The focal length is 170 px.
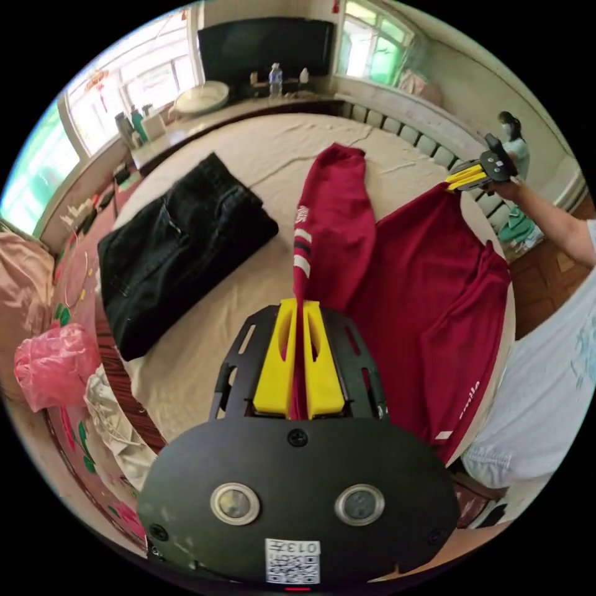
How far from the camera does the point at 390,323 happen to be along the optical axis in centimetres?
24.5

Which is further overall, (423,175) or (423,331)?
(423,175)

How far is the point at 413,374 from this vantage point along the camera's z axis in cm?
22.0

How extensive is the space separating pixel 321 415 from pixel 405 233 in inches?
13.75

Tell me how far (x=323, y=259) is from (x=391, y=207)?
0.808 feet

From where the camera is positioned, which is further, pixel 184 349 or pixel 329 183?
pixel 329 183

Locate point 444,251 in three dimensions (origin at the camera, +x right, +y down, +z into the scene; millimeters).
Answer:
(304, -110, 286)

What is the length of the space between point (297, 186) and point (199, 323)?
13.11 inches

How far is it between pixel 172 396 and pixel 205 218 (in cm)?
28.2

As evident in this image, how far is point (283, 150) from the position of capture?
1.250 ft

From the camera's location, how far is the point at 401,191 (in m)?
0.356

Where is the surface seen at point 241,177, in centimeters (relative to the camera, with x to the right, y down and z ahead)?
(-14.0, -29.9, 33.8)

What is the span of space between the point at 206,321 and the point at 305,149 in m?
0.516

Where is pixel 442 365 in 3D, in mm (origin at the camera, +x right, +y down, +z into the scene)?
(233, 102, 218)

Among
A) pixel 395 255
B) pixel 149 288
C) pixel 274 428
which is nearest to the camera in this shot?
pixel 274 428

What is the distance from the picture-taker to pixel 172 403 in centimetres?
19.9

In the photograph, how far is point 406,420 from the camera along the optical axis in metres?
0.200

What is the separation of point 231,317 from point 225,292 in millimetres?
42

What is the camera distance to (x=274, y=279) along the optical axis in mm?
266

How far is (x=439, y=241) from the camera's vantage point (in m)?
0.290

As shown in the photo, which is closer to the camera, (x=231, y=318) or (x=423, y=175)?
(x=231, y=318)

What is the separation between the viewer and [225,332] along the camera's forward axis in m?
0.238

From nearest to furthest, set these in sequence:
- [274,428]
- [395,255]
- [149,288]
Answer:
[274,428]
[149,288]
[395,255]
